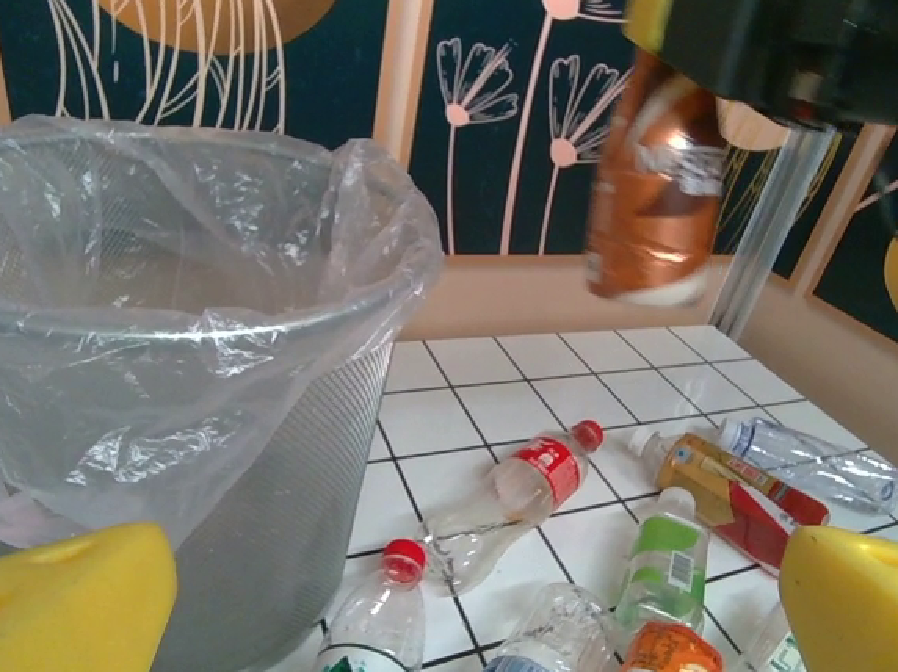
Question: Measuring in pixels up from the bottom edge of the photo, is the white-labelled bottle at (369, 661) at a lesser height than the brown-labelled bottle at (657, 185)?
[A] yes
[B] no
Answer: A

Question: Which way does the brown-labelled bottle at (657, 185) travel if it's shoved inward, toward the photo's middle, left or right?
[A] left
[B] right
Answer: A

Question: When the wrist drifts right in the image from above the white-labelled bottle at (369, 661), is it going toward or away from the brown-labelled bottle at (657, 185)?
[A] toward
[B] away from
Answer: A

